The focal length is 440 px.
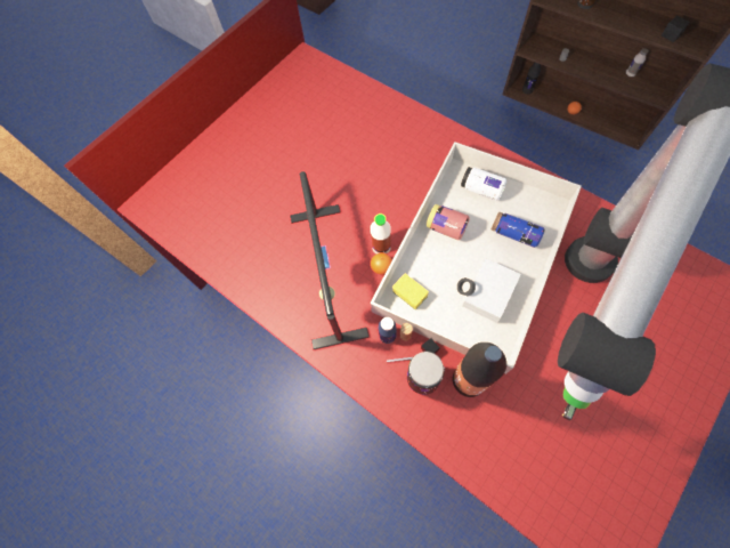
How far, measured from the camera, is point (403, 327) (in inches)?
45.71

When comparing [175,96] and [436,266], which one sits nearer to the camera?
[436,266]

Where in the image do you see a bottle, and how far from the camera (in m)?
[387,330], 1.130 m

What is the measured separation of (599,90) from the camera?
2326 millimetres

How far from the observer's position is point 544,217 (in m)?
1.34

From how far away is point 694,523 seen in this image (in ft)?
5.27

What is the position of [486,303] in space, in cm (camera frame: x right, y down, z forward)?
(33.1, 7.9, 119.1)

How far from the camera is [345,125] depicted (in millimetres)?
1536

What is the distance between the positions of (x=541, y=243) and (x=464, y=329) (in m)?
0.36

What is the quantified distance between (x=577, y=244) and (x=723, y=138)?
1.789 feet

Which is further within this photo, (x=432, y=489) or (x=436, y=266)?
(x=432, y=489)

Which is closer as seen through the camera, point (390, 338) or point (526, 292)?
point (390, 338)

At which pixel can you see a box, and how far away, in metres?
(492, 290), 1.204 metres

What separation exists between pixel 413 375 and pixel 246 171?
89.3cm

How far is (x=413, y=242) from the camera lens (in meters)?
1.33

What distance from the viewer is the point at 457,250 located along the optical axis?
131.3cm

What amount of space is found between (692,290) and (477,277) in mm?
607

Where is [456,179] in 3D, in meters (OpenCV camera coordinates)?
(0.297, -0.305, 1.414)

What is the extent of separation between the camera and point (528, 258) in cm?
129.0

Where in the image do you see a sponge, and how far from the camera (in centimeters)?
[410, 291], 122.7 centimeters
